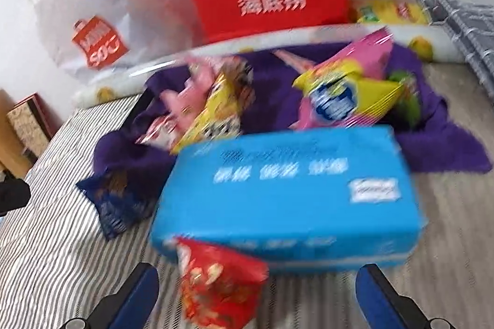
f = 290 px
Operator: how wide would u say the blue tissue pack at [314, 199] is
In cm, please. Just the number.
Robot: 9.2
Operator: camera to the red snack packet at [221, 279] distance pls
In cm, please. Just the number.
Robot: 14.0
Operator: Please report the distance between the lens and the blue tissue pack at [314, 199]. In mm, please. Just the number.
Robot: 152
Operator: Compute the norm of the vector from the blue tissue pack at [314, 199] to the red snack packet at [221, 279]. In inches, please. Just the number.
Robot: 2.5
